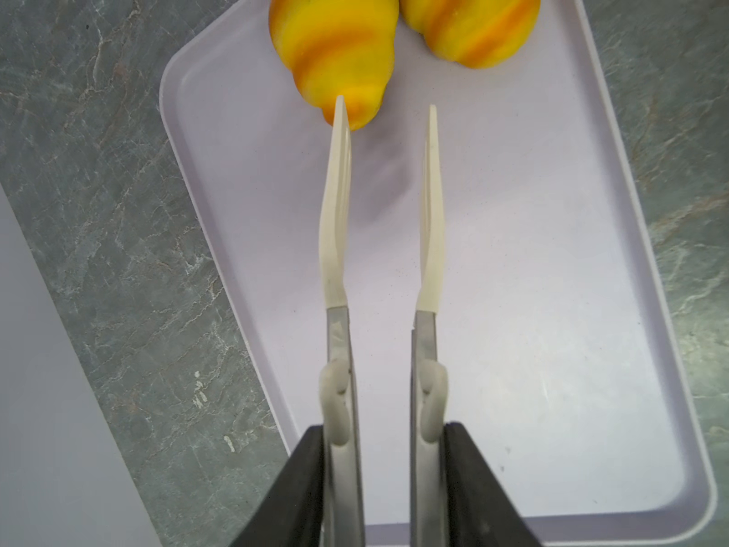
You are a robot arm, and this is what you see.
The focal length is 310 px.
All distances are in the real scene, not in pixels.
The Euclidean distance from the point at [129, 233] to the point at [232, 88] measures seventeen centimetres.
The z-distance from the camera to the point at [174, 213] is twenty-eight centimetres.
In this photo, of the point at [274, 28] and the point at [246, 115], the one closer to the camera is the point at [274, 28].
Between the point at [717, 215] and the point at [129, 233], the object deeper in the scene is the point at [129, 233].
